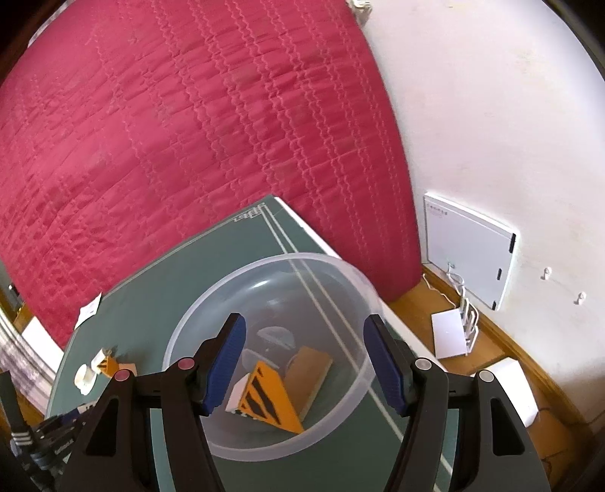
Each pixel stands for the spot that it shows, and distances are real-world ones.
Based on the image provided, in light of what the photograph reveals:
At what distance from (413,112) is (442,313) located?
2.623 feet

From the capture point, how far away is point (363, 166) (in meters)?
0.693

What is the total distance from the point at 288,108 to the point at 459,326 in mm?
994

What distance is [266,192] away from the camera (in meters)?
0.641

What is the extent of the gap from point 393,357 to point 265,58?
2.345ft

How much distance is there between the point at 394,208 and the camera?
0.804 meters

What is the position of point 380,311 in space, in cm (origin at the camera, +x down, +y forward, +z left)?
(4.3, 17.1, -6.0)

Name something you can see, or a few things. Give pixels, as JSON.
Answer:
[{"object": "clear bowl", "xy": [362, 287]}]

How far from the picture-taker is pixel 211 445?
0.114m

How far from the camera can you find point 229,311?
0.273 metres

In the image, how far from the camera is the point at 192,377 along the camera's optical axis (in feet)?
0.223

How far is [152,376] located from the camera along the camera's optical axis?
67 millimetres

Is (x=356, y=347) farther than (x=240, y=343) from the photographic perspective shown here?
Yes

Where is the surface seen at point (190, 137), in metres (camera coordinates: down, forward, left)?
(-0.316, 0.506, 0.300)

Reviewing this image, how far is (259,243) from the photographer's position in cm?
41.0

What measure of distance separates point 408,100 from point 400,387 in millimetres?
807

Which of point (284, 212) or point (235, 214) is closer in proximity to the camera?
point (284, 212)

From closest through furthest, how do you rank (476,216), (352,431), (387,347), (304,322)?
(387,347)
(352,431)
(304,322)
(476,216)
